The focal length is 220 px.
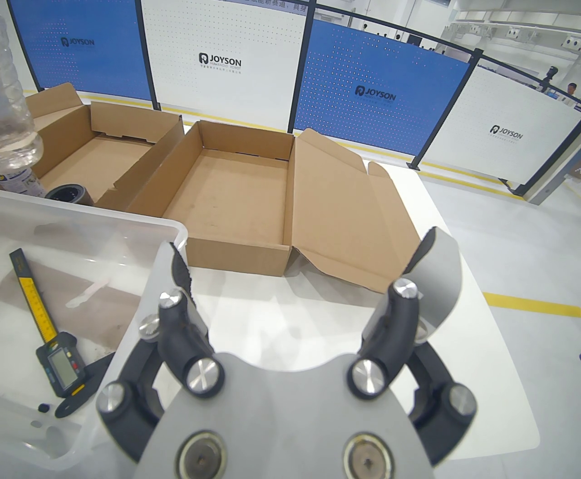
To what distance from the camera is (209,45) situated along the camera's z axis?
6.132 ft

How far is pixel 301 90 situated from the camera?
2078 mm

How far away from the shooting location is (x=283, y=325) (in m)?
0.272

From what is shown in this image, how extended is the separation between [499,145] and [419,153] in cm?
81.9

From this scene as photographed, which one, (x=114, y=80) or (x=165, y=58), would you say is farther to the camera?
(x=114, y=80)

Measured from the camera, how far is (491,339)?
30.2 cm

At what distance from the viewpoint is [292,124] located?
91.41 inches

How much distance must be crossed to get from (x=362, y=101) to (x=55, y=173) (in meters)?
2.365

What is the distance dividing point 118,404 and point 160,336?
0.021 m

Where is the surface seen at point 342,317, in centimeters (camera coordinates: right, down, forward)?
(7.1, 11.7, 29.1)

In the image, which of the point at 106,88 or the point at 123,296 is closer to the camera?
the point at 123,296

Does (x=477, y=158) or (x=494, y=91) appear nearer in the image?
(x=494, y=91)

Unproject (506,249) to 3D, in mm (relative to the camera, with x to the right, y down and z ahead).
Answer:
(1764, 155, 1678)

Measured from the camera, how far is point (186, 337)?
65 millimetres

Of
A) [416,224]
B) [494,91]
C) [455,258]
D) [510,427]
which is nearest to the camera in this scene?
[455,258]

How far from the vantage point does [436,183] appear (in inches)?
88.08

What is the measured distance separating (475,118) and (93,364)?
3010mm

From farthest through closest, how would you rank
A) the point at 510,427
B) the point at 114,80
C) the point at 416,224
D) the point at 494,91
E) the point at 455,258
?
the point at 114,80 → the point at 494,91 → the point at 416,224 → the point at 510,427 → the point at 455,258

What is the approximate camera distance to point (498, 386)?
25.7 centimetres

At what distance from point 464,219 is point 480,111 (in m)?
1.111

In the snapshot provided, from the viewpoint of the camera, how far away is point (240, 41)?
6.022 ft

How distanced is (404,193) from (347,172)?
0.512ft

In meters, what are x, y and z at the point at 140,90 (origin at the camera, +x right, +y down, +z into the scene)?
(-1.589, -1.487, 2.191)
